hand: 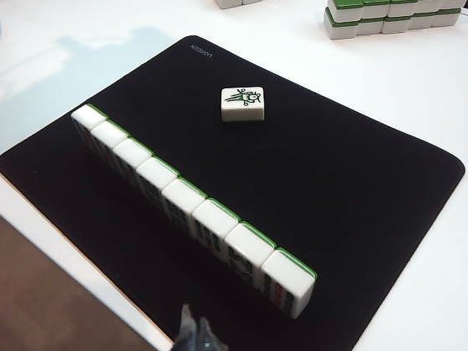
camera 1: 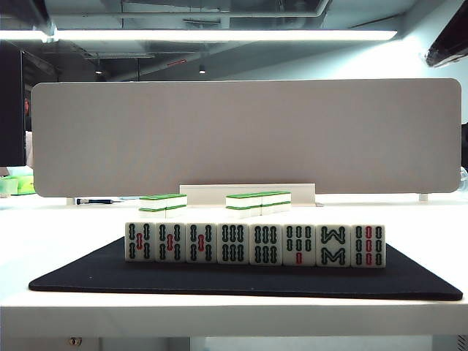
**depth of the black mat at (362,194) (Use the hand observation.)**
roughly 0.340 meters

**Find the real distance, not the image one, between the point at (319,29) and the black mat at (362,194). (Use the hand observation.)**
roughly 0.269 meters

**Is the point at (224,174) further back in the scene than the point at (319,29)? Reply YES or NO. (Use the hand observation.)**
NO

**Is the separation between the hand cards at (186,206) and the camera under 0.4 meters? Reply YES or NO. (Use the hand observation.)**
YES

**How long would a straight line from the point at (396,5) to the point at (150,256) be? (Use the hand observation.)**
roughly 0.411 meters

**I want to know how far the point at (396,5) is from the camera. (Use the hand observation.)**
roughly 0.468 meters

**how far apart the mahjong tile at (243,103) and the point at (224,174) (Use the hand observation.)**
roughly 0.080 meters

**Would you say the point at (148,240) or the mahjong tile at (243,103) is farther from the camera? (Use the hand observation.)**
the mahjong tile at (243,103)

